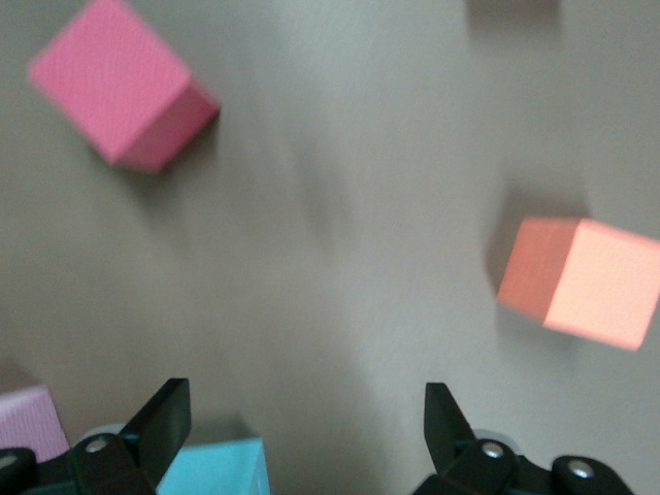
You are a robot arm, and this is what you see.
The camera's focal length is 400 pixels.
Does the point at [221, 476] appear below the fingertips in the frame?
Yes.
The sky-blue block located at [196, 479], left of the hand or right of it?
Left.
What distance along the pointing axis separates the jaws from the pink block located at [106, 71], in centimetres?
Around 4.9 centimetres.
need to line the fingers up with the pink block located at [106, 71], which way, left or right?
Left.
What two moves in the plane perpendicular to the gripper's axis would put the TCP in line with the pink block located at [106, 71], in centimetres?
Left 10.4 centimetres, up 15.0 centimetres.
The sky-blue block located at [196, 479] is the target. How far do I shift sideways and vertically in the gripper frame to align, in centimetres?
Left 7.2 centimetres, down 8.0 centimetres.
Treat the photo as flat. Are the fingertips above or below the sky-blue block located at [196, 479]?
Above.
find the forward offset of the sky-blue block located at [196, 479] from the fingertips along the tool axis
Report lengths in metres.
Around 0.067 metres.
